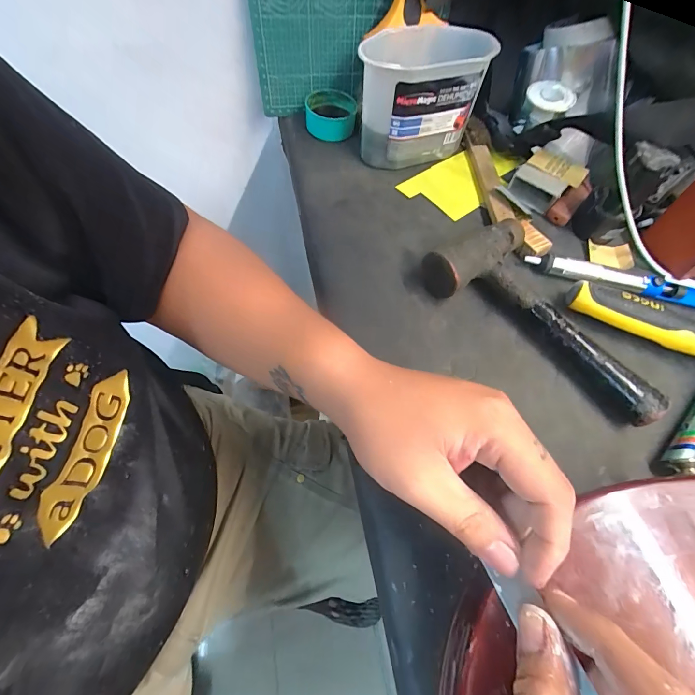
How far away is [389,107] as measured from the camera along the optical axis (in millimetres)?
325

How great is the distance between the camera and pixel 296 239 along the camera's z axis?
611 mm

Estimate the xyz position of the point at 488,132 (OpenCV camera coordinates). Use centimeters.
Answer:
(16.7, -25.3, 40.0)

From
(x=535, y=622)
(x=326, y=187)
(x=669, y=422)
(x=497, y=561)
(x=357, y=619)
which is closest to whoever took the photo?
(x=535, y=622)

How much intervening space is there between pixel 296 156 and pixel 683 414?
1.488ft

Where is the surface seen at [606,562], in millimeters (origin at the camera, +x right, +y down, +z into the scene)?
(134, 111, 176)

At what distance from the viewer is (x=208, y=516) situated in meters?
0.312

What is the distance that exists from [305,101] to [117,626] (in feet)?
1.707

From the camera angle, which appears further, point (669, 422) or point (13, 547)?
point (669, 422)

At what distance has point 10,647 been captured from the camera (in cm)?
17.2

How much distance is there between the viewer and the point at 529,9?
0.445 metres

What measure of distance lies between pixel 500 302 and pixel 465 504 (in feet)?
0.636

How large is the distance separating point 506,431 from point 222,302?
0.214 m

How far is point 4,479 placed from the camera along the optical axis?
0.158m

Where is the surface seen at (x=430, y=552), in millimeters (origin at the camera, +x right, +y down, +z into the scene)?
(54, 132, 222)

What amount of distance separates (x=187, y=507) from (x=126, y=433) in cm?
9.6

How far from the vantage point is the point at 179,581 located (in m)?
0.279

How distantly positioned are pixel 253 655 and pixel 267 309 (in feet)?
2.841

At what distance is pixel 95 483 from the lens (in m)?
0.201

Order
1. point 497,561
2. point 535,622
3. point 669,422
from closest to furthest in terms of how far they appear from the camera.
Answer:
point 535,622, point 497,561, point 669,422

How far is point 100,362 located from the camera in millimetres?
198

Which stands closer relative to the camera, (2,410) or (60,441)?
(2,410)

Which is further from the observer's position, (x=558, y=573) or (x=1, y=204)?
(x=558, y=573)
